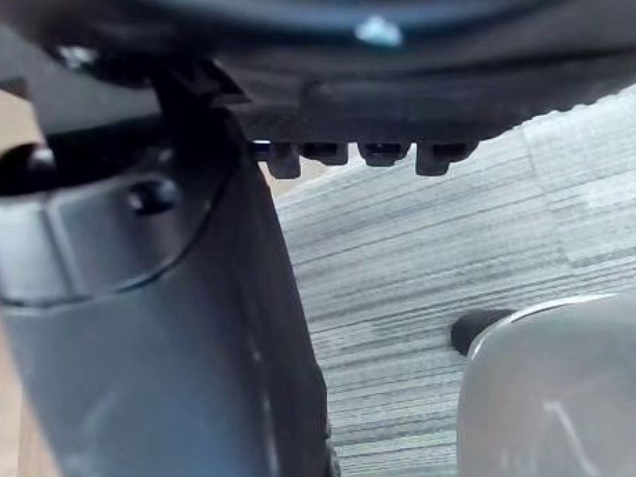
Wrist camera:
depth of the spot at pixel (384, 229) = 65.4 cm.
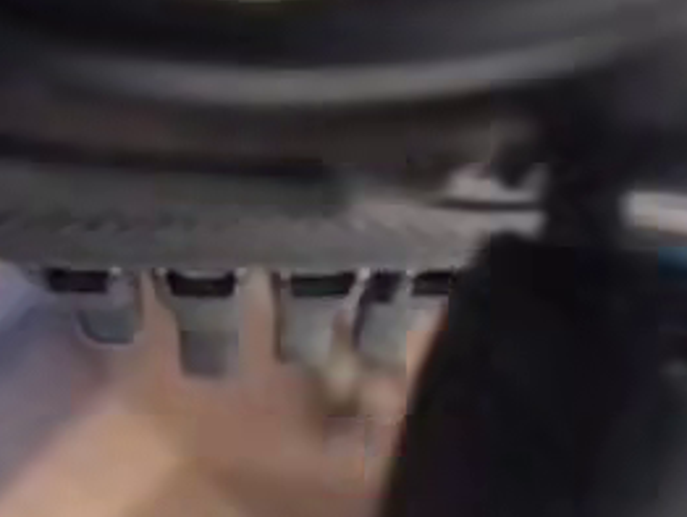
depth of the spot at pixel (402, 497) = 6.5 cm.
